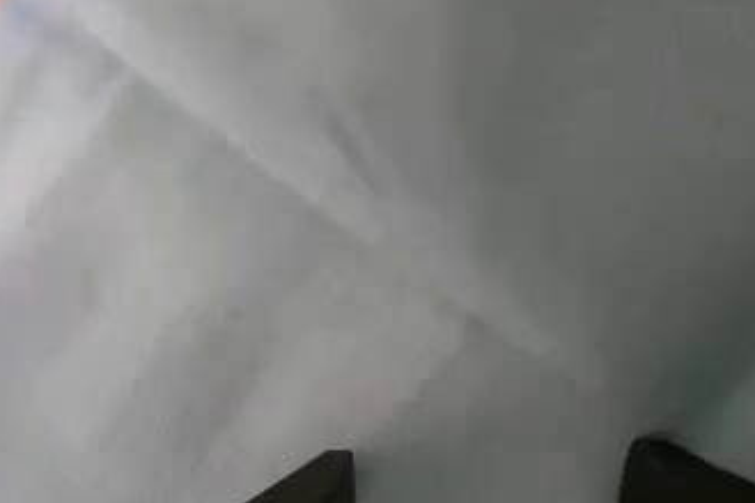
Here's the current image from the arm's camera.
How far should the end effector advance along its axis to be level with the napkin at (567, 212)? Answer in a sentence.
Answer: Counting only the direction the gripper points, the napkin at (567, 212) is ahead of the jaw tips by 0.9 cm.
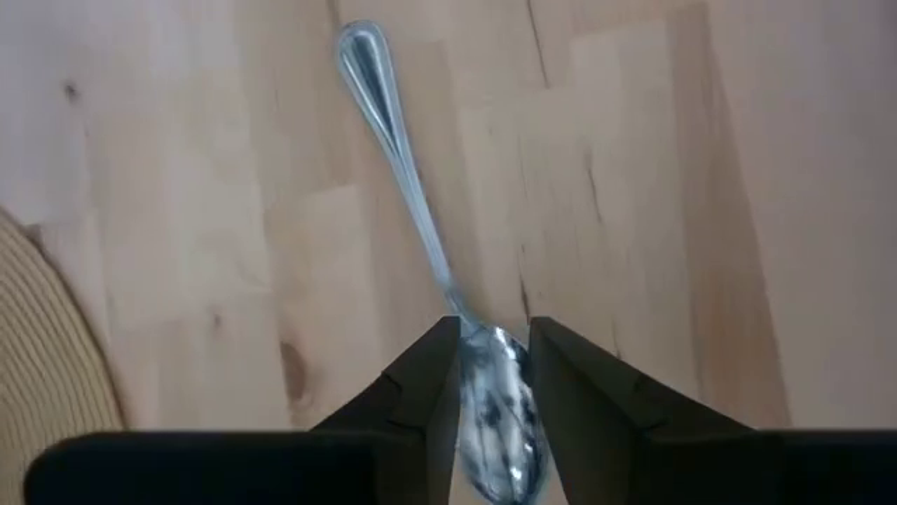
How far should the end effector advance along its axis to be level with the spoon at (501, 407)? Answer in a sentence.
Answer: Counting only the direction the gripper points, the spoon at (501, 407) is ahead of the jaw tips by 2.4 cm.
